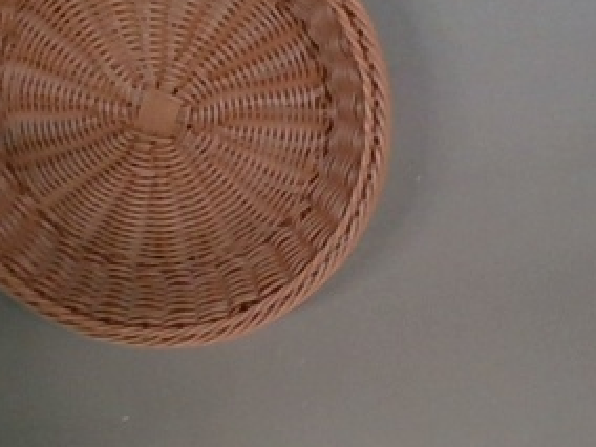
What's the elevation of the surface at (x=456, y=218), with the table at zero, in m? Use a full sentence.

The surface at (x=456, y=218) is 0.000 meters above the table.

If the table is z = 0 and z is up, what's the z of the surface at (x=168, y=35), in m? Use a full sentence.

Relative to the table, the height of the surface at (x=168, y=35) is 0.016 meters.

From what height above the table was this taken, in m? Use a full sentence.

The lens's height over the table is 0.544 meters.

